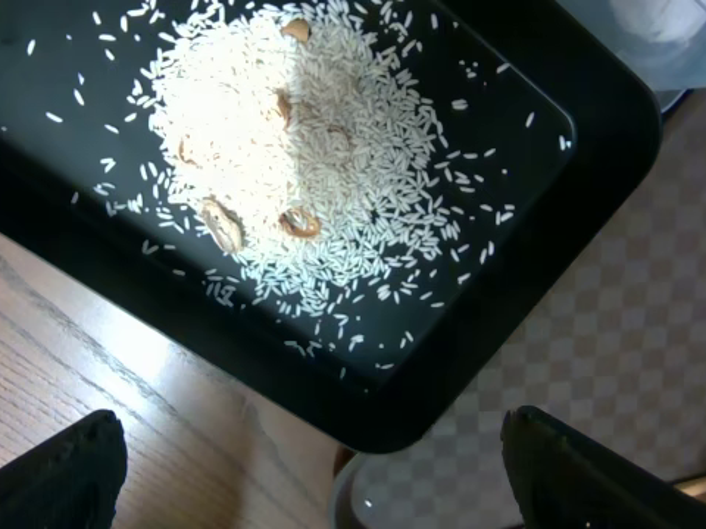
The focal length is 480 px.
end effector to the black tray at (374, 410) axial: 4.3 inches
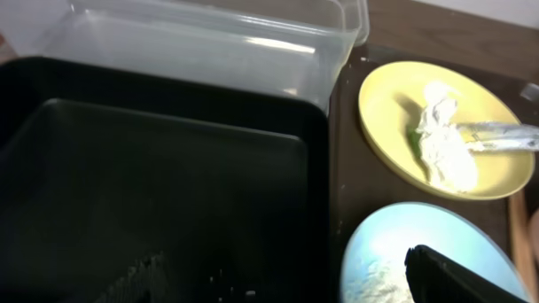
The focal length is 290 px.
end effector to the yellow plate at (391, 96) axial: 10.3 inches
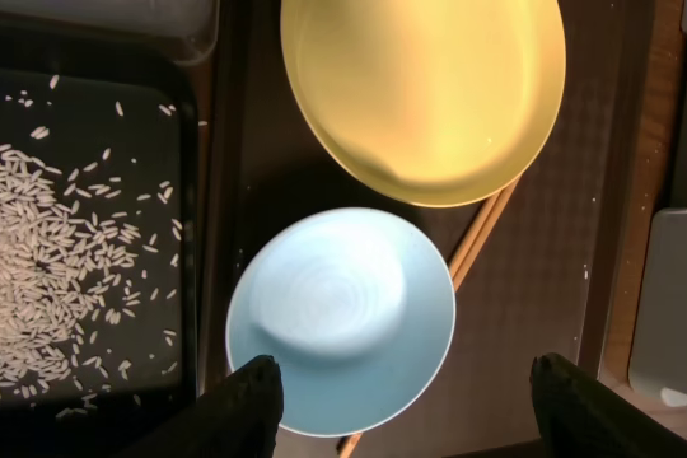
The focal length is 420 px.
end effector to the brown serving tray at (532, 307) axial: 7.4 inches
